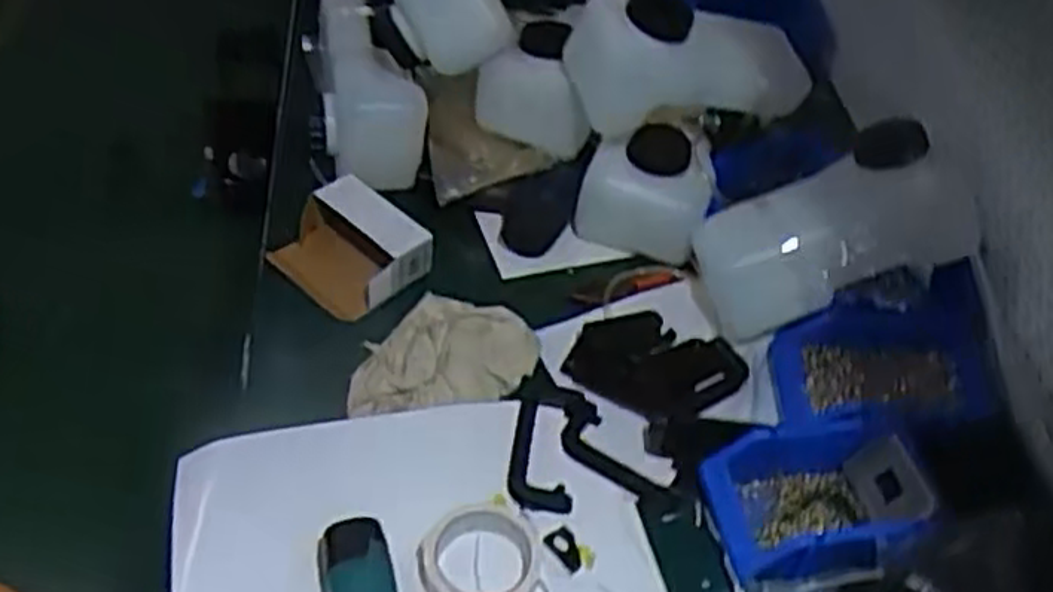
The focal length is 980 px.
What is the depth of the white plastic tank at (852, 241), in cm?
97.9
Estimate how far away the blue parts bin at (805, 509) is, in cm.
85.0
